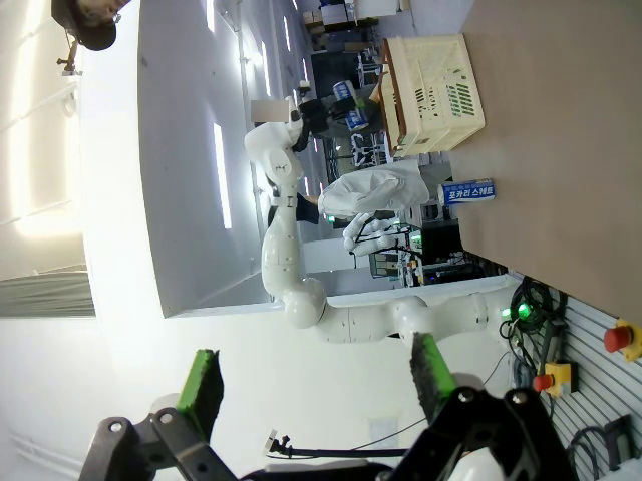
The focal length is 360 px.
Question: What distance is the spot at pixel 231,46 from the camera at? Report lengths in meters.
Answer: About 3.47 m

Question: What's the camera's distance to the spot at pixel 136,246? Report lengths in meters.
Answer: About 2.04 m

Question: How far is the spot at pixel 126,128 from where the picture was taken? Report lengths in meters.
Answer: About 1.97 m

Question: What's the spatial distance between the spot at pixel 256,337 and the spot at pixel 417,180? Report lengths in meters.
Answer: About 1.28 m

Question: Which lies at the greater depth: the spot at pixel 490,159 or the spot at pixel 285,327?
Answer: The spot at pixel 285,327

